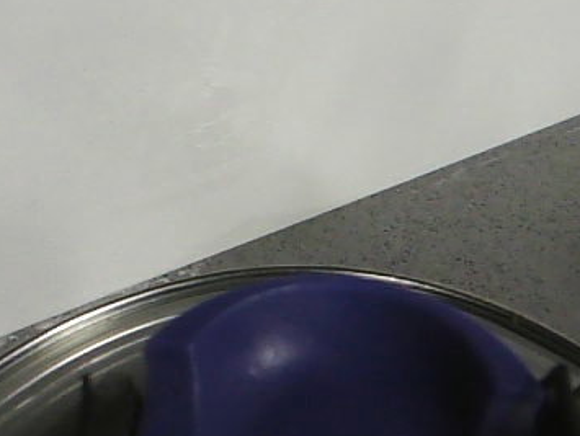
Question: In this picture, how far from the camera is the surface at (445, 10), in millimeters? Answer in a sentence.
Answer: The surface at (445, 10) sits about 445 mm away.

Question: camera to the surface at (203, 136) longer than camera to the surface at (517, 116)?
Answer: nope

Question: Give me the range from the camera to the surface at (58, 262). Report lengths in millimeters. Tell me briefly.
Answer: Close to 397 mm.

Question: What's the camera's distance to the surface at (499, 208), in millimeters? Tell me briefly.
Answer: Roughly 479 mm.

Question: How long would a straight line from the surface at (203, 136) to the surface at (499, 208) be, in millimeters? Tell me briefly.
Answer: Approximately 189 mm.

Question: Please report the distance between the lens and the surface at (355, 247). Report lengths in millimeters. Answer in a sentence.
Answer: That's 453 mm.

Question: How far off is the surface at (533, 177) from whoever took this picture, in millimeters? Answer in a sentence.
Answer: I'd say 504 mm.

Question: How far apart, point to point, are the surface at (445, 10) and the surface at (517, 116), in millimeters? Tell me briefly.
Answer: roughly 119 mm

